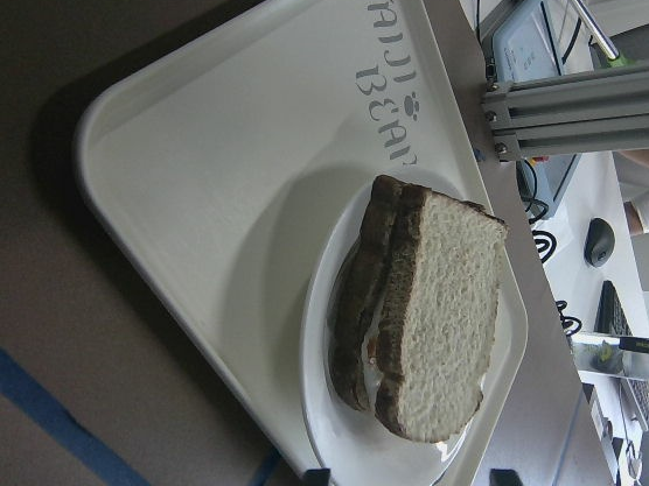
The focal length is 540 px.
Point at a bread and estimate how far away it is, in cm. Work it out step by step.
Location: (426, 259)
Endpoints: (393, 432), (440, 193)
Span in pixels = √((440 - 393)² + (432 - 193)²) = 244 px
True span ≈ 12.8 cm
Depth = focal length · true span / span in pixels = 540 · 12.8 / 244 = 28.3 cm
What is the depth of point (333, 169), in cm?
32.0
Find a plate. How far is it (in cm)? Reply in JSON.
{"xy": [351, 444], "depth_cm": 32.1}
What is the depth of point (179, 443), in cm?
23.7
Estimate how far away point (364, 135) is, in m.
0.345
